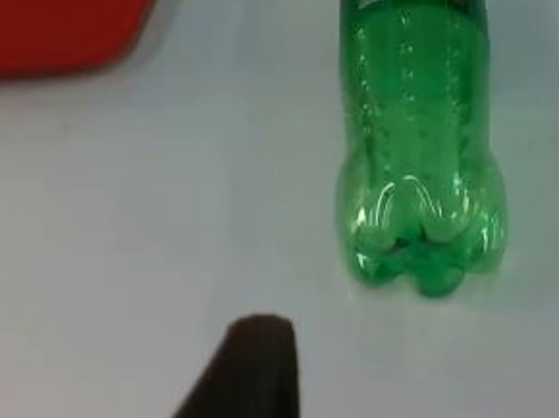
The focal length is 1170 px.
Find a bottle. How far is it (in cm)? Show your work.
Position in the image: (421, 189)
Edge pixels: (341, 56), (487, 49)
Span in the image = sqrt((487 - 341)^2 + (56 - 49)^2) = 146 px
Actual span ≈ 5.7 cm
Distance from the camera = focal length * actual span / span in the image = 1170 * 5.7 / 146 = 45.7 cm
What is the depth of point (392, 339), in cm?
42.6
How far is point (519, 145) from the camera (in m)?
0.477
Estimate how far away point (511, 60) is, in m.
0.506
